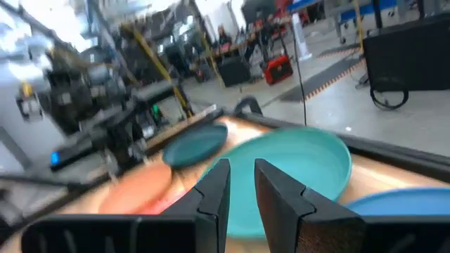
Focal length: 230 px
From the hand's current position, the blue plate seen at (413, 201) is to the right.
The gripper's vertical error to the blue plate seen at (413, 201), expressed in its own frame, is 10.2 cm down.
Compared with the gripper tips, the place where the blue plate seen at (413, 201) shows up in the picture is lower.
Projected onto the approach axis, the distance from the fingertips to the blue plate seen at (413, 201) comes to 10.2 cm.
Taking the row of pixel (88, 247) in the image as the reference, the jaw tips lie above it.
